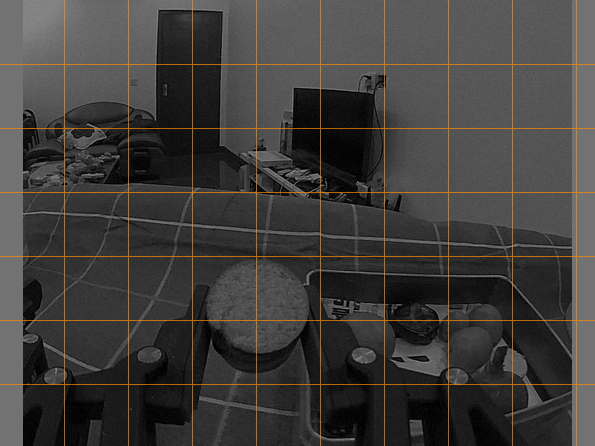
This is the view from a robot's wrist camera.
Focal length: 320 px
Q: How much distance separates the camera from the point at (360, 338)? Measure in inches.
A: around 7.9 inches
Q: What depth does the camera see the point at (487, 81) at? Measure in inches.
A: around 39.3 inches
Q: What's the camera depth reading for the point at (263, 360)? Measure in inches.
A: around 3.7 inches
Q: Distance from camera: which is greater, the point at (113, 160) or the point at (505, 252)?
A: the point at (113, 160)
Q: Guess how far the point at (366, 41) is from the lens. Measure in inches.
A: around 61.9 inches
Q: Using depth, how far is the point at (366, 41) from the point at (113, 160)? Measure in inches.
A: around 75.6 inches
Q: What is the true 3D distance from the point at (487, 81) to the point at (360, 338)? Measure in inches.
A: around 48.9 inches
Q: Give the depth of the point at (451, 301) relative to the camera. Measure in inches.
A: around 10.8 inches
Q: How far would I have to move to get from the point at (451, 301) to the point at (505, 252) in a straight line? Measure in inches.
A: around 4.0 inches
